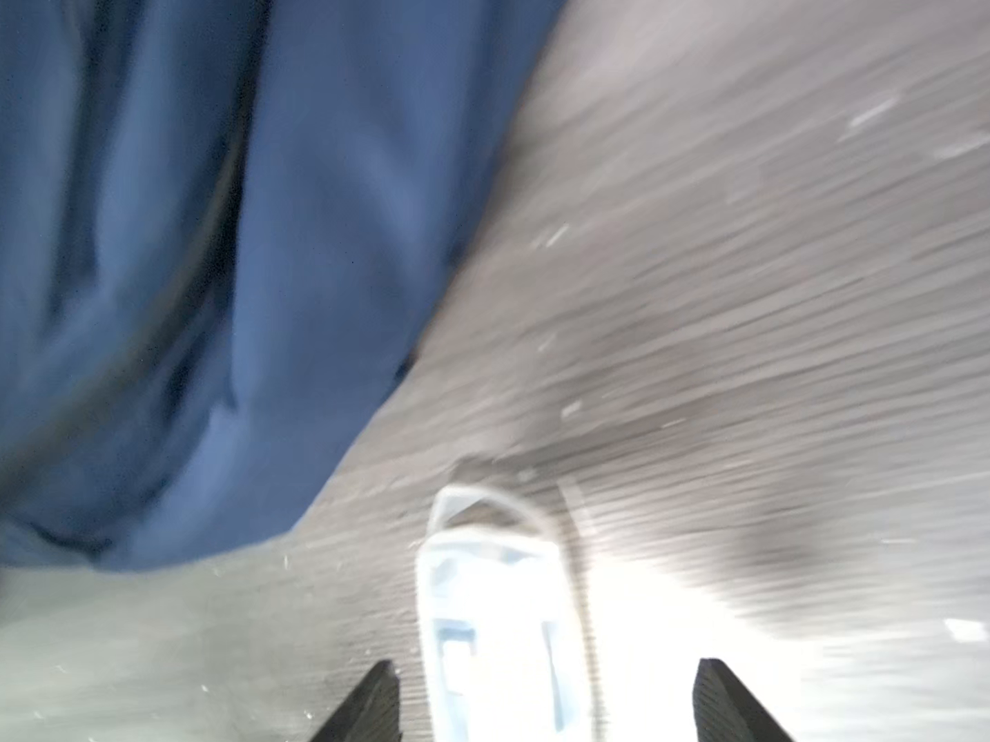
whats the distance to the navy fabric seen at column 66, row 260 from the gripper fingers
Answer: 128 mm.
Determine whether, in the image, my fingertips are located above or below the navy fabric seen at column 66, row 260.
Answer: Below.
